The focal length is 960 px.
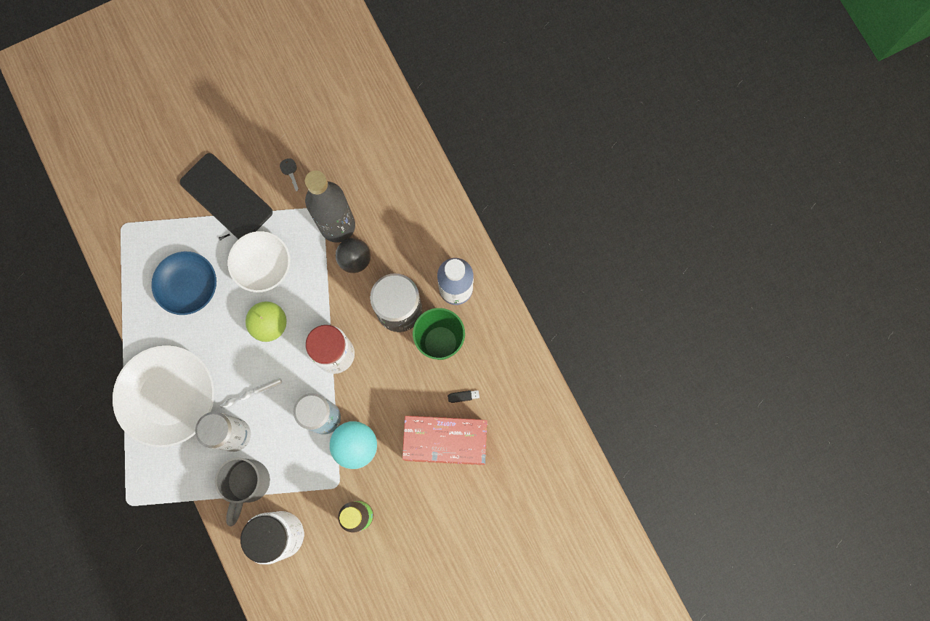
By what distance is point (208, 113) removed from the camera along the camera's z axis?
5.297ft

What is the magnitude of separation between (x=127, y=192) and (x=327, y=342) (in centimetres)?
46.0

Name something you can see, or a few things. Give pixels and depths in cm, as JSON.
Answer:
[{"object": "bottle", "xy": [355, 516], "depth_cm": 137.4}, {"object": "can", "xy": [396, 302], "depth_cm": 144.2}]

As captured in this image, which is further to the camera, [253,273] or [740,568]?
[740,568]

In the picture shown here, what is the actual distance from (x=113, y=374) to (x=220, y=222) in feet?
2.689

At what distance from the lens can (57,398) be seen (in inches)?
86.85

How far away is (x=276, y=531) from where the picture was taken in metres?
1.356

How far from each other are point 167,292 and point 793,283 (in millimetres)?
1439

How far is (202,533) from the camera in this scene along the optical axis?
84.63 inches

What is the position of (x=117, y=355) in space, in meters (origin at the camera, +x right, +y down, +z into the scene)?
(-0.808, 0.106, 2.224)

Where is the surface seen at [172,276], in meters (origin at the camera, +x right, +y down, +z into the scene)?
(-0.476, -0.055, 1.557)

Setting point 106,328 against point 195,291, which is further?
point 106,328

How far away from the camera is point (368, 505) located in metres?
1.467

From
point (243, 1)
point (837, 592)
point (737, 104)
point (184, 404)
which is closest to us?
point (184, 404)

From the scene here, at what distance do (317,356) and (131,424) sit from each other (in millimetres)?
332

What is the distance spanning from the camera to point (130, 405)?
1.513m

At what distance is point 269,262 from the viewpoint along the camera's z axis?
156.2cm

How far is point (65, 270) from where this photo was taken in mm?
2261
